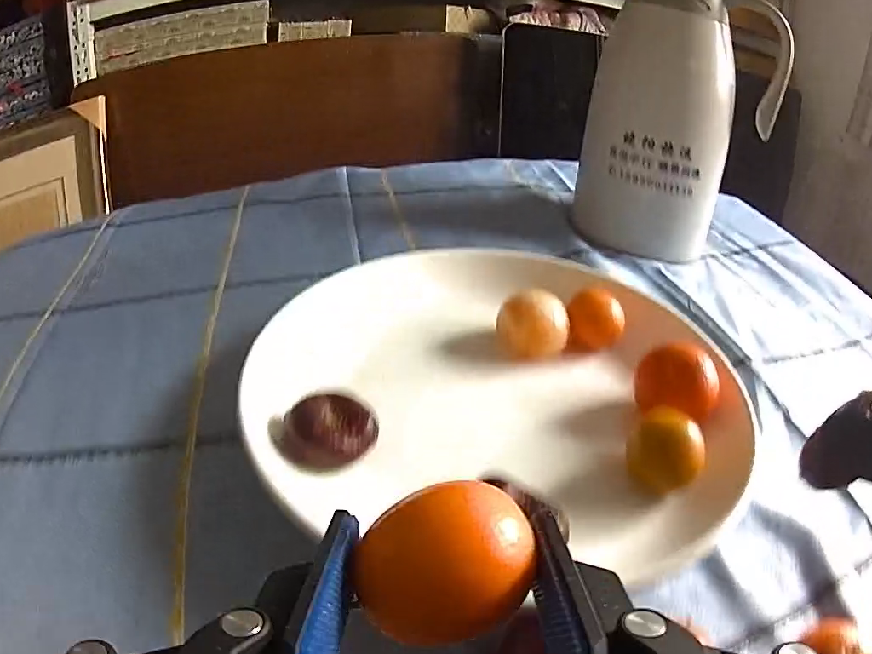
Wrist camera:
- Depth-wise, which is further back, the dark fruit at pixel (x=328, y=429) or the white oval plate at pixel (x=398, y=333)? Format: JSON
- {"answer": "white oval plate"}
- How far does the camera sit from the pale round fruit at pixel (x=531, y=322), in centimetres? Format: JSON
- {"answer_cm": 29.0}
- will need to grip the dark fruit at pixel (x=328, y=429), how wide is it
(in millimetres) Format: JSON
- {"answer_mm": 42}
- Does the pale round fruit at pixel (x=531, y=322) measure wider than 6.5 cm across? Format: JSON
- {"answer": false}
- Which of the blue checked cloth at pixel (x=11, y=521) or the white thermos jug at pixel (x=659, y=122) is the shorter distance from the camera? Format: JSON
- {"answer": "blue checked cloth"}
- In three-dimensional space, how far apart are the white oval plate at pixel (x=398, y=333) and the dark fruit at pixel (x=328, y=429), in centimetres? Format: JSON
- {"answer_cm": 11.0}
